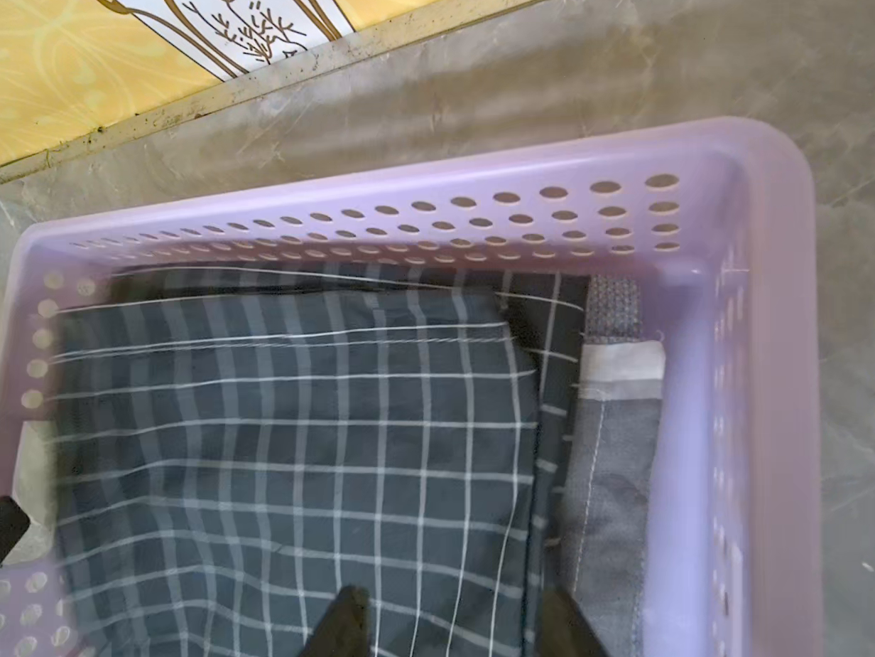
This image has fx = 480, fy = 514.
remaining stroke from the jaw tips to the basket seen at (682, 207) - 8 centimeters
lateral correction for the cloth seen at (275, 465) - left: 7 centimeters
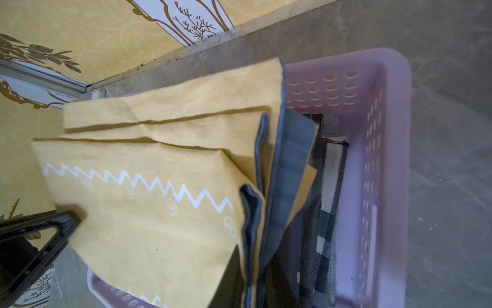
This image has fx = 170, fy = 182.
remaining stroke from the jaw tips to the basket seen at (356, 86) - 9 centimeters
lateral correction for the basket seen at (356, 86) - right: 8 centimeters
